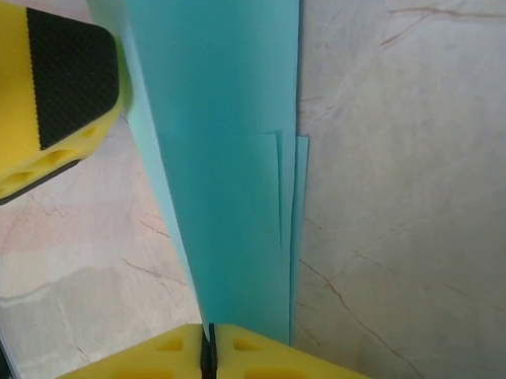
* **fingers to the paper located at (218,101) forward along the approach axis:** 2.2cm.
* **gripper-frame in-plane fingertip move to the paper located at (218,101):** Right by 0.2cm, up by 5.1cm.
